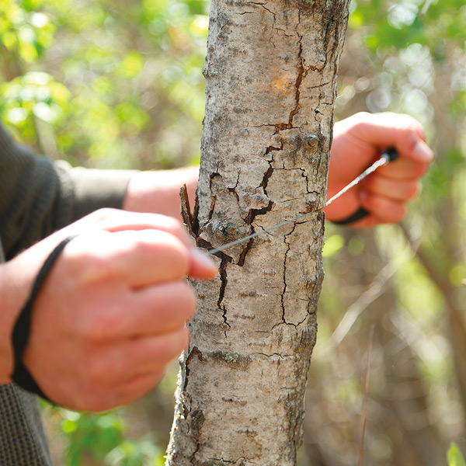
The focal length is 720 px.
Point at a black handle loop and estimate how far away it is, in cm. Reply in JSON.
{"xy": [26, 325], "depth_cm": 38.8}
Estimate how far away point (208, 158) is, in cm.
51.6
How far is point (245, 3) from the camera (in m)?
0.488
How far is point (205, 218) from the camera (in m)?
0.517
